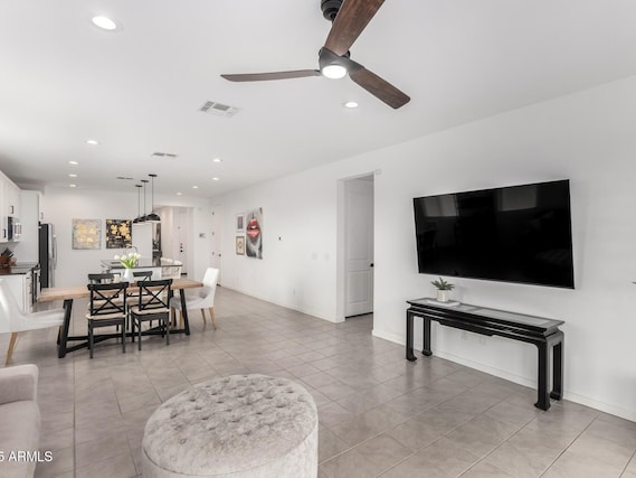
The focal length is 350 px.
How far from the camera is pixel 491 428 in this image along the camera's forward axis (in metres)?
2.61

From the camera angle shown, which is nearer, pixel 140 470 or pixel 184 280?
pixel 140 470

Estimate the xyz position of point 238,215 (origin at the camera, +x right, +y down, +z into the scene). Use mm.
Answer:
(-2046, -609, 9046)

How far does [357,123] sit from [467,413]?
3.04 meters

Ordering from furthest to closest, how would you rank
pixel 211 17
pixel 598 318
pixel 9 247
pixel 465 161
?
pixel 9 247 → pixel 465 161 → pixel 598 318 → pixel 211 17

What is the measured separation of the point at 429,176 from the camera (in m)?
4.24

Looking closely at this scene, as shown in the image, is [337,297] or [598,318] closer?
[598,318]

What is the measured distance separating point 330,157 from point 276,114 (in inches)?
78.0

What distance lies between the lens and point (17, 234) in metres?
6.94

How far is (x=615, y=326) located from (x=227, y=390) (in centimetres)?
310

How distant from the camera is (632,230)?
8.83 feet

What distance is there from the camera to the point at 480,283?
3.74 meters

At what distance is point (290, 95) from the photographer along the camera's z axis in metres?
3.11

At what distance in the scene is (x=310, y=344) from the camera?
473 cm

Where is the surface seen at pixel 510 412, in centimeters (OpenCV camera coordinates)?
(162, 146, 285)

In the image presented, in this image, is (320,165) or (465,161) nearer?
(465,161)

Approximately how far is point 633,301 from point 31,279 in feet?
29.2

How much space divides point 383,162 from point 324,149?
2.87 ft

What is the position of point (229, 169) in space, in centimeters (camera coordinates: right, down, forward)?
(-161, -127, 641)

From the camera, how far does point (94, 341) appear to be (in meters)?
4.81

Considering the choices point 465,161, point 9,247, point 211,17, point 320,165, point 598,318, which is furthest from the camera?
point 9,247

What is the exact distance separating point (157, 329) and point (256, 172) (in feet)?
10.6

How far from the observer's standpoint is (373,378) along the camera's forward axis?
3559 millimetres
